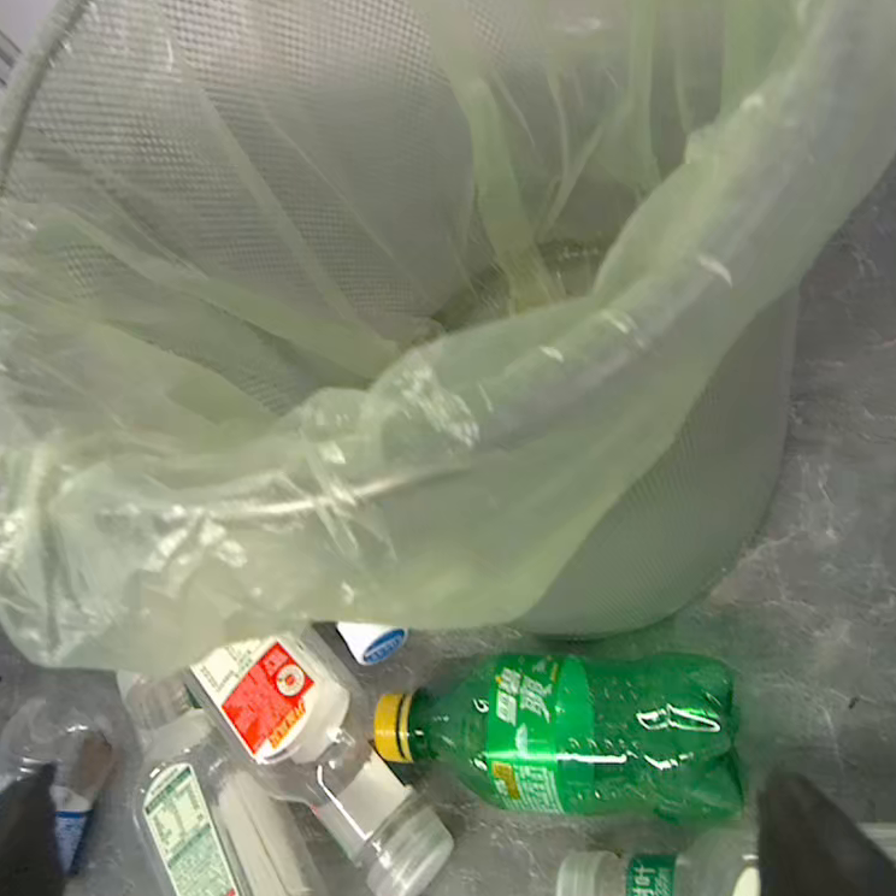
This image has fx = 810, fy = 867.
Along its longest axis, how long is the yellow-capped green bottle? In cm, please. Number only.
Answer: 15.8
